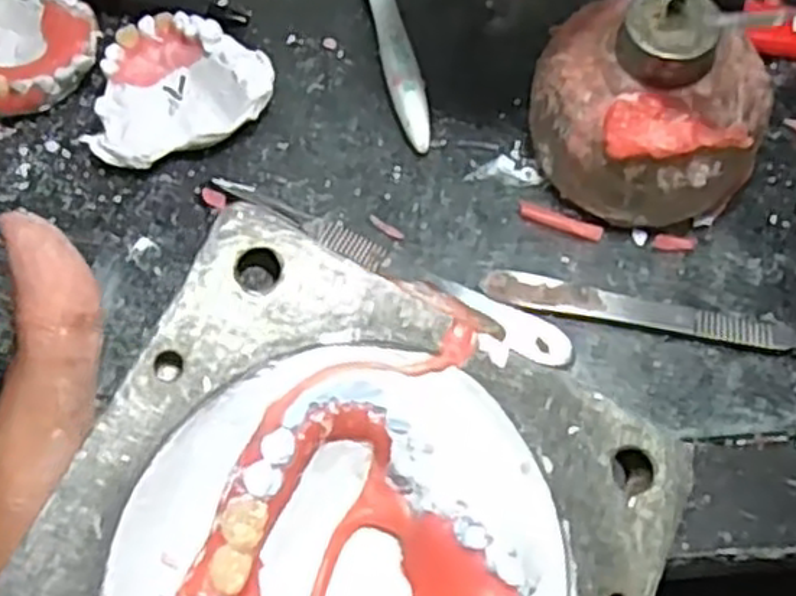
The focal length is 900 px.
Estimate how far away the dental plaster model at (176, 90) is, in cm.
33.8
